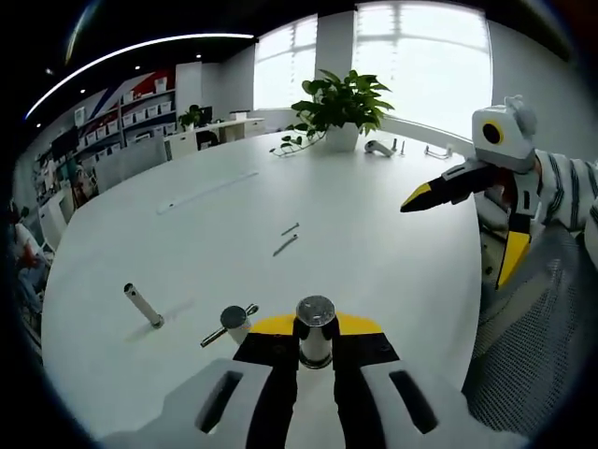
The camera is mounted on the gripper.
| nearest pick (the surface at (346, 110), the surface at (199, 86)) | The surface at (346, 110) |
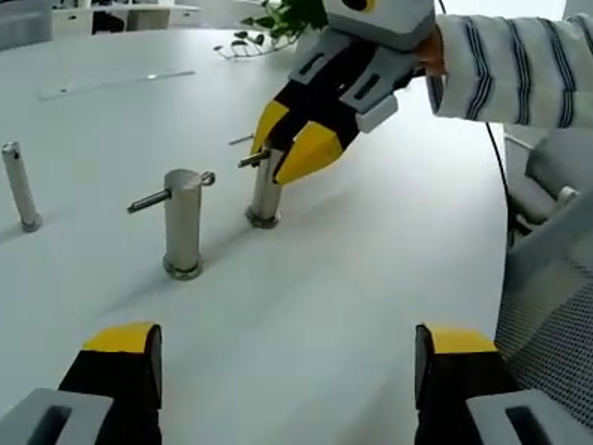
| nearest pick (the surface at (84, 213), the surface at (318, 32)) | The surface at (84, 213) |
